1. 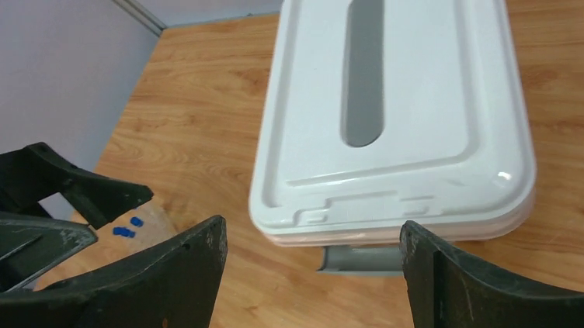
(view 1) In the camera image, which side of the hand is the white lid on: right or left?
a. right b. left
a.
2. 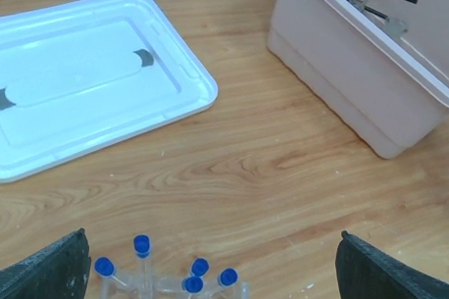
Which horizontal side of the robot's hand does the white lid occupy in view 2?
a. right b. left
b.
